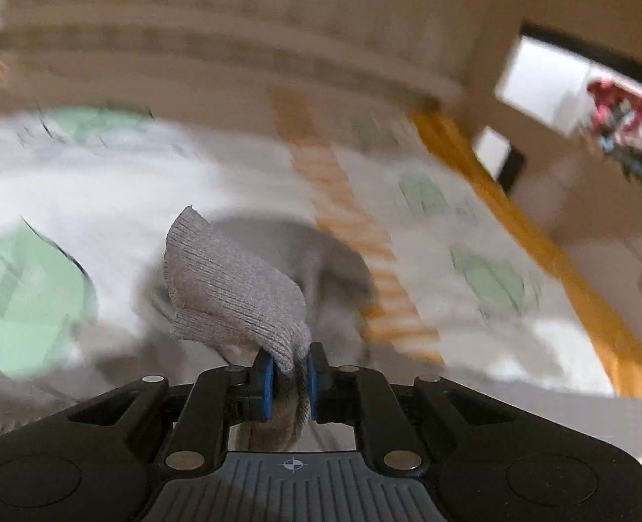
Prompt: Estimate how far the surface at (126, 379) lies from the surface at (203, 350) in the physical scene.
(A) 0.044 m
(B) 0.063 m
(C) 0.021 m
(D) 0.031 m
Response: B

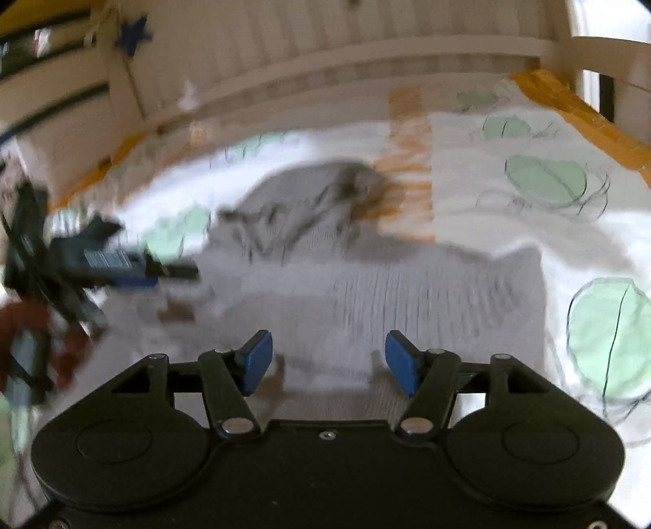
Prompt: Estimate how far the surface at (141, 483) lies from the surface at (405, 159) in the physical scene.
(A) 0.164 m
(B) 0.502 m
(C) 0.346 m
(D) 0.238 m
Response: B

